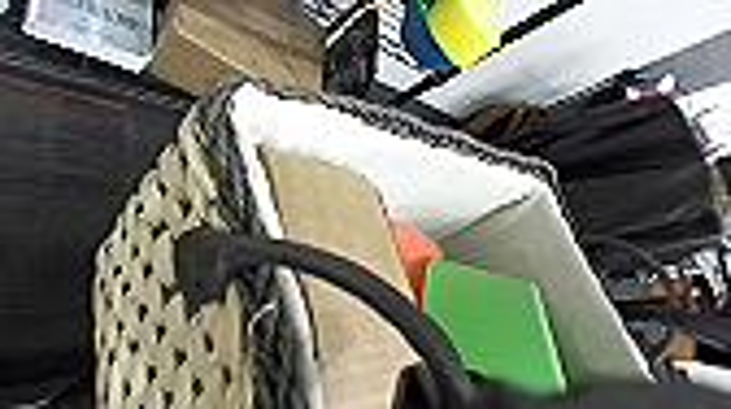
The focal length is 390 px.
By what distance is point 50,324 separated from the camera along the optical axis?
0.604 m

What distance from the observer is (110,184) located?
732 millimetres

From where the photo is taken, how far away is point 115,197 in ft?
2.389

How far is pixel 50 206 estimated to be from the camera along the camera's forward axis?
0.642 m

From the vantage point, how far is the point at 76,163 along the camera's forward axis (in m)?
0.686

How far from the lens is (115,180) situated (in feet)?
2.399

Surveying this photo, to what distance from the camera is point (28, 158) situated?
25.20 inches

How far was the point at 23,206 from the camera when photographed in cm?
61.8
